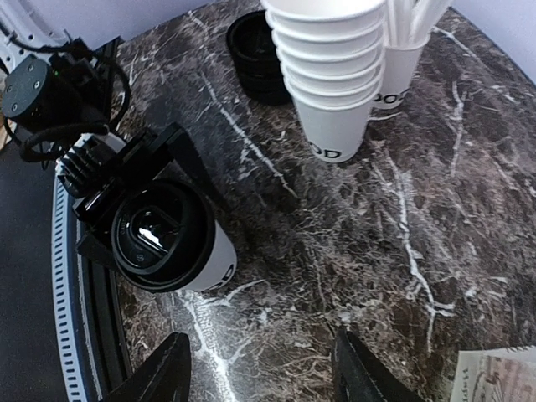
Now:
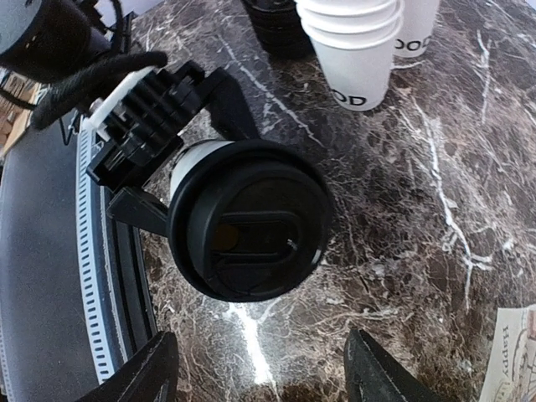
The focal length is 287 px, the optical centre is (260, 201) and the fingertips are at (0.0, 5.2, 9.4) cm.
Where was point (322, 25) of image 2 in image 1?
[304, 86]
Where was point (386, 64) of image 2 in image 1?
[362, 122]
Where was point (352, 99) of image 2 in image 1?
[327, 152]
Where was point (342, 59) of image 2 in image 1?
[321, 118]
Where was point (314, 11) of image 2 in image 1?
[297, 72]
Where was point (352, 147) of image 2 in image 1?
[324, 199]
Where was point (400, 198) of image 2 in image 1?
[368, 249]
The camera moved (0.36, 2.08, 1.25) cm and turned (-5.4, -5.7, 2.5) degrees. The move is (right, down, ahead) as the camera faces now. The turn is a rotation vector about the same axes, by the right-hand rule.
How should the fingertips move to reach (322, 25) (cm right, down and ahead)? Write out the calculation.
Match in image 1: (304, 86)
Lens distortion: too large to triangulate
Depth ≈ 18.4 cm
Right of the camera ≈ 4.7 cm
Down from the camera ≈ -13.2 cm
From the fingertips = (right, down, depth) − fingertips = (4.7, -13.2, 18.4) − (0.0, 5.2, 9.4) = (4.7, -18.4, 9.0) cm
Would closing now pinch that exact spot? no
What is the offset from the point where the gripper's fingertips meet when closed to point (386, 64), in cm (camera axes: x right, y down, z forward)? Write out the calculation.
Match in image 1: (362, 122)
Lens distortion: too large to triangulate
Depth ≈ 21.9 cm
Right of the camera ≈ 11.3 cm
Down from the camera ≈ -12.1 cm
From the fingertips = (right, down, depth) − fingertips = (11.3, -12.1, 21.9) − (0.0, 5.2, 9.4) = (11.3, -17.3, 12.5) cm
Would closing now pinch that exact spot? no
